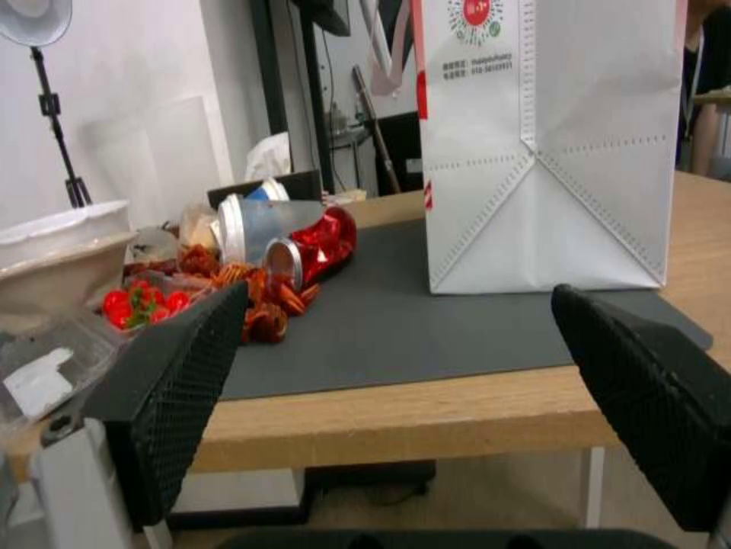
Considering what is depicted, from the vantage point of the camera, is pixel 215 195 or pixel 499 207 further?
pixel 215 195

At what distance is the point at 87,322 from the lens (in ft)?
1.377

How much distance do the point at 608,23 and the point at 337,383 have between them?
28.0cm

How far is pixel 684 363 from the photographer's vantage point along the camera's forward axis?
80 millimetres

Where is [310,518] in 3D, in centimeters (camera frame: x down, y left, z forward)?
(57.7, 17.7, 116.5)

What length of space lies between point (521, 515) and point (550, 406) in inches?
39.37

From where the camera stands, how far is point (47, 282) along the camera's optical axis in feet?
1.465

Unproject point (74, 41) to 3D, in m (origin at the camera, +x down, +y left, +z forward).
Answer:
(-0.403, 0.672, 0.843)

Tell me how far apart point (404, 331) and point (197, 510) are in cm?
116.7

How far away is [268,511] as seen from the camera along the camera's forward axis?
1.153 metres

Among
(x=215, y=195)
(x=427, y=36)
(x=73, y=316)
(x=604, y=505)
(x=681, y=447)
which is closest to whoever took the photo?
(x=681, y=447)

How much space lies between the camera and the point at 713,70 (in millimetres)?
1404

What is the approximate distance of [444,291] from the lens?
14.13 inches

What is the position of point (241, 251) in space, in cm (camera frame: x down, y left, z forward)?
(-2.3, 16.2, 48.0)

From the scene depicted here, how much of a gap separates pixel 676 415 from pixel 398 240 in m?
0.472

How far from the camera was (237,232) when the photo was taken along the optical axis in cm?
47.6

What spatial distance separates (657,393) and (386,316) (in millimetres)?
278

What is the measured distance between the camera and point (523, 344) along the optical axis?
0.283 m

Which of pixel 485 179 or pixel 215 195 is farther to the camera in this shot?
pixel 215 195

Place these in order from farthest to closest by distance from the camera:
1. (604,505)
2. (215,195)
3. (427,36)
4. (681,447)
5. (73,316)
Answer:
(604,505), (215,195), (73,316), (427,36), (681,447)

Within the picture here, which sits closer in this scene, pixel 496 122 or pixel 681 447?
pixel 681 447

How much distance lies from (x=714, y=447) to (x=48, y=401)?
43.1 centimetres

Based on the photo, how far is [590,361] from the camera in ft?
0.341
